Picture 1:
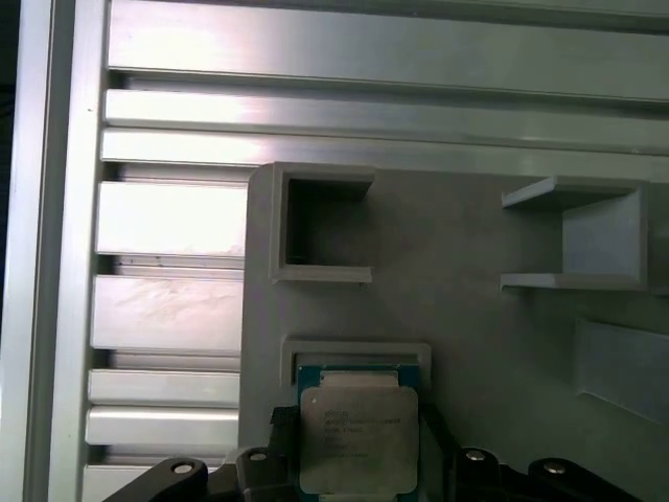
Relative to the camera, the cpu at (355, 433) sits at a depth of 145 mm.
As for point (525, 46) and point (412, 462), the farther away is point (525, 46).
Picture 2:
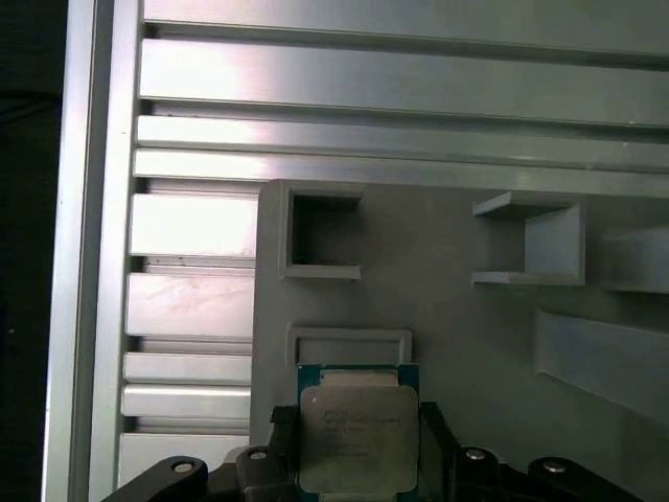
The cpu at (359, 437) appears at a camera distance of 145 mm.
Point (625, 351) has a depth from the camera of 151 mm.
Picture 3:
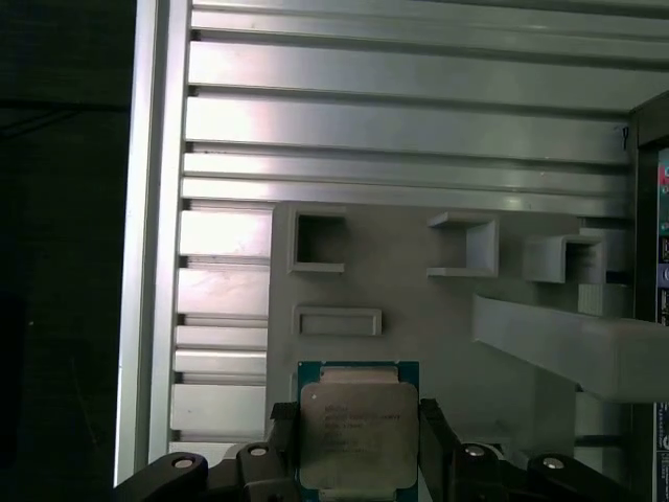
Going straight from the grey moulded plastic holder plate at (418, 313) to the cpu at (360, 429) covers 151 mm.
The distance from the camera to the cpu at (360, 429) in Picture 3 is 146 mm.
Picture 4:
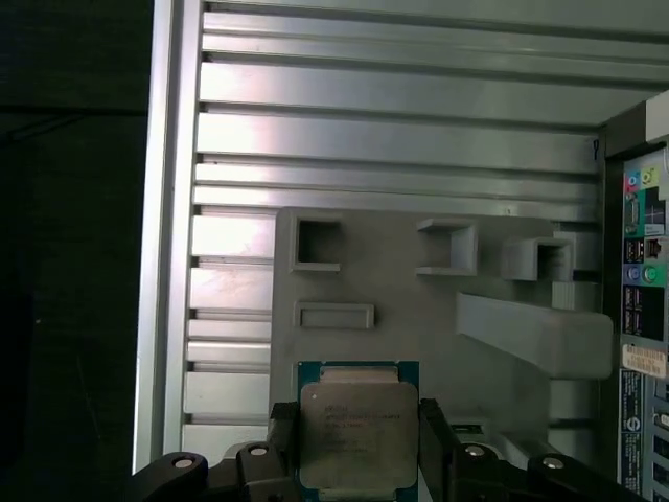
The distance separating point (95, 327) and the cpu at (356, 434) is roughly 1183 mm.
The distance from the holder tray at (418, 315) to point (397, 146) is 132 mm.
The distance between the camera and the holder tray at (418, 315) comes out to 318 mm.
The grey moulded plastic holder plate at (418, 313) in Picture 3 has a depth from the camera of 286 mm.
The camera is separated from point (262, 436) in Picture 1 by 168 mm.
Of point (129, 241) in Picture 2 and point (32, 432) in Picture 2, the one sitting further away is point (32, 432) in Picture 2.
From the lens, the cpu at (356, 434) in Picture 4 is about 147 mm away.
